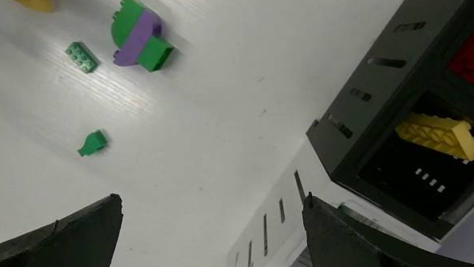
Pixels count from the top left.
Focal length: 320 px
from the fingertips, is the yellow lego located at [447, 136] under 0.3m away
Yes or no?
Yes
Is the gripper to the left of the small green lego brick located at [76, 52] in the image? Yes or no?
No
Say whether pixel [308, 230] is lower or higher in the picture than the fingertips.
Lower
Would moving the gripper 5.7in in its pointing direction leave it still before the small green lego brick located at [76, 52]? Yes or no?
Yes
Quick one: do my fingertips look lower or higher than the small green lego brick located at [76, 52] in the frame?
Lower
